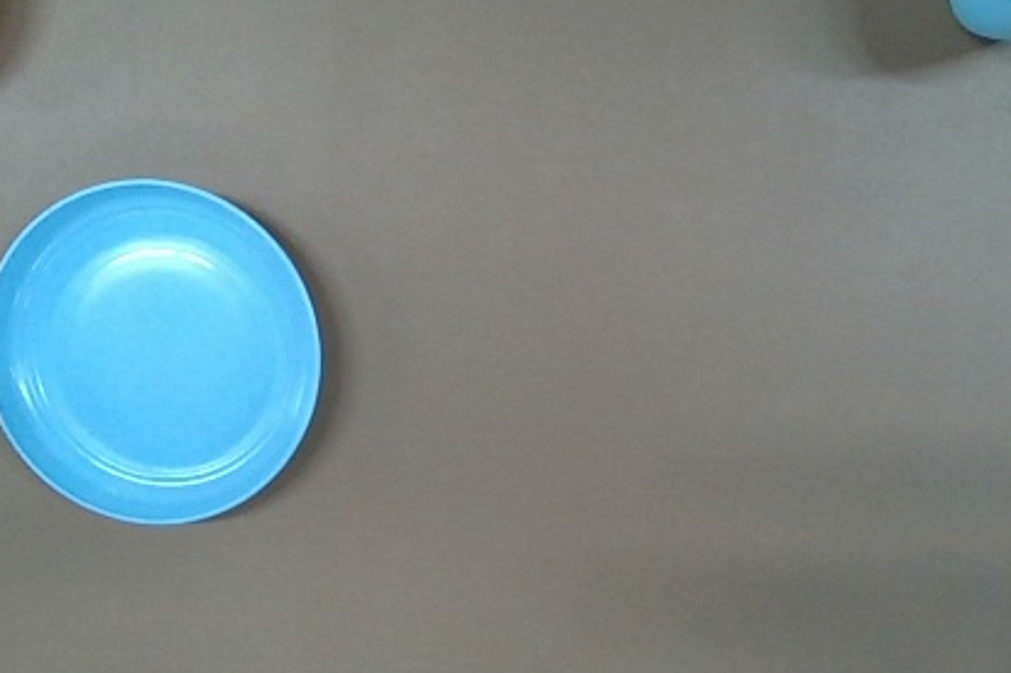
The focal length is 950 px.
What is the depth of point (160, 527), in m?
0.579
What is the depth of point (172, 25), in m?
0.535
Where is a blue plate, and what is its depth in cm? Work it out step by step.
Location: (152, 351)
Edges: (151, 179), (151, 522)
Apparent size = 522 − 179 = 343 px
Actual size ≈ 20.0 cm
Distance from the camera = focal length × actual size / apparent size = 950 × 20.0 / 343 = 55.4 cm
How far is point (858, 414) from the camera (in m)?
0.540
